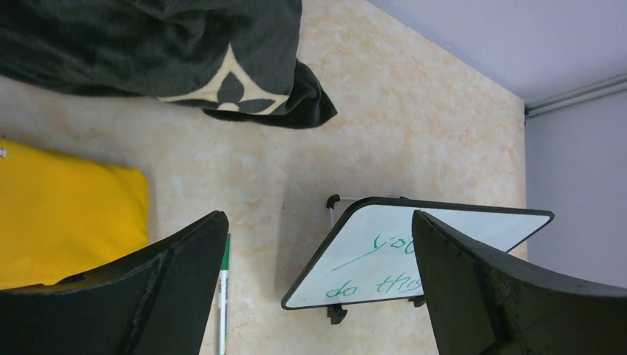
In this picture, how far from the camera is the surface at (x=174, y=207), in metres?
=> 0.359 metres.
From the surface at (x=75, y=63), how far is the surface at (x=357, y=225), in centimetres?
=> 26.5 centimetres.
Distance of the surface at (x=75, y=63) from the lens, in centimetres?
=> 25.0 centimetres.
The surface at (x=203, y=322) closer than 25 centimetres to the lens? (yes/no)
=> Yes.
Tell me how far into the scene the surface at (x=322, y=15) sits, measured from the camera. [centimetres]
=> 51.1 centimetres.
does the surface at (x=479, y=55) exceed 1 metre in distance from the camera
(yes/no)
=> No.
